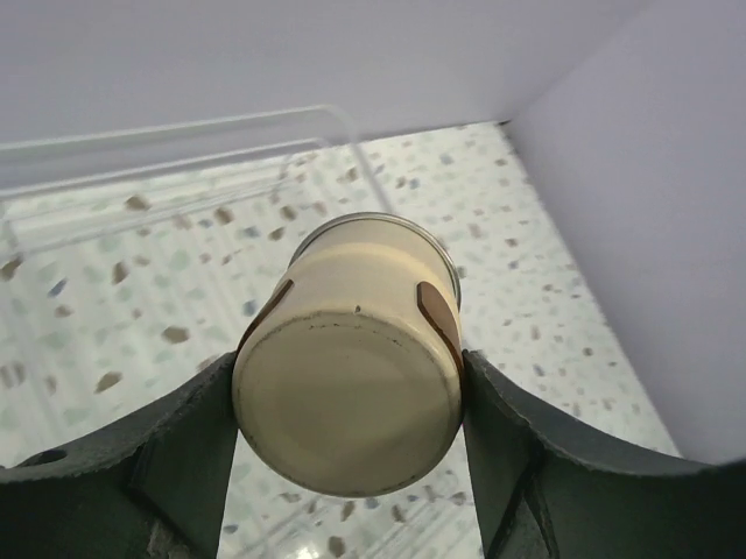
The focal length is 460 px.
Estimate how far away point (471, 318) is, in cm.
58.6
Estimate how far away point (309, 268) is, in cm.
13.4
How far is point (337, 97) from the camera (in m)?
0.481
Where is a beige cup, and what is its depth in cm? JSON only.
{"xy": [347, 372], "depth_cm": 11.7}
